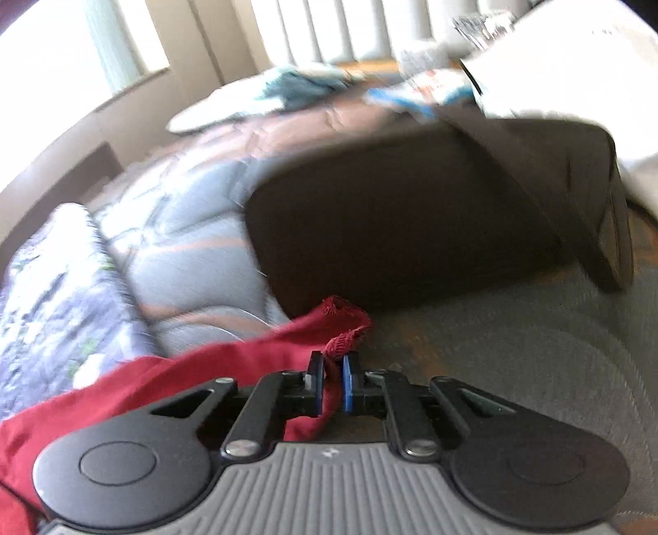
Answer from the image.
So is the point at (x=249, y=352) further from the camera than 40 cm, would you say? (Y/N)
N
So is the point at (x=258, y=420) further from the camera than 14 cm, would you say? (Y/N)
N
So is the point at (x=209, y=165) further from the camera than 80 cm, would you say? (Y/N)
N
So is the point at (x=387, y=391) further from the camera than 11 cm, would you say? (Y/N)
N
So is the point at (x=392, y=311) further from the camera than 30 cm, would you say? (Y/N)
N
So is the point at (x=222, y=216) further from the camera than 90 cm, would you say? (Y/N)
N
